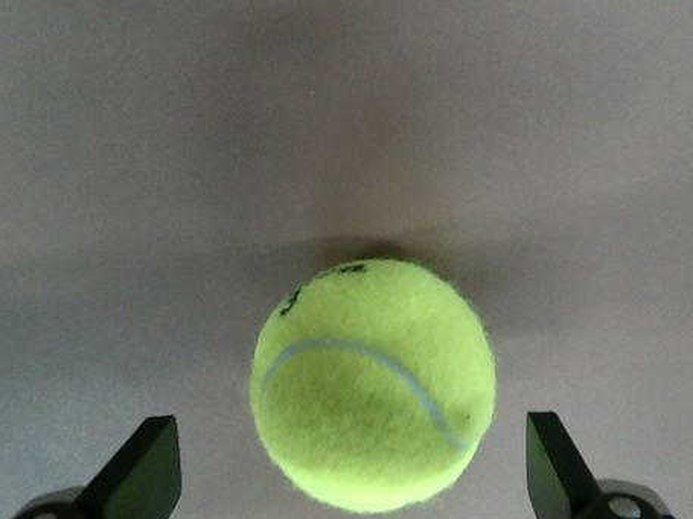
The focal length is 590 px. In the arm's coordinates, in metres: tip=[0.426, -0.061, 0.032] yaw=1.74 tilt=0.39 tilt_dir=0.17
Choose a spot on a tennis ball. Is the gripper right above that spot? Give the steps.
Tennis ball: at (373, 382)
Going straight down, the gripper lands at: (353, 423)
Offset right in the image ≈ 0.007 m
Offset up in the image ≈ 0.022 m
Image right, in the arm's axes = (cos(yaw), sin(yaw)) = (cos(1.74), sin(1.74)) = (-0.168, 0.986)
Image up, in the arm's axes = (-sin(yaw), cos(yaw)) = (-0.986, -0.168)
Move = offset right × image right + offset up × image up = 0.007 × (-0.168, 0.986) + 0.022 × (-0.986, -0.168) = (-0.023, 0.003) m
Target = tip + move = (0.426, -0.061) + (-0.023, 0.003) = (0.403, -0.058) m
Length of the move = √((-0.023)² + 0.003²) = 0.023 m
Lined up (within 0.02 m)? 0.023 ≥ 0.02, so no
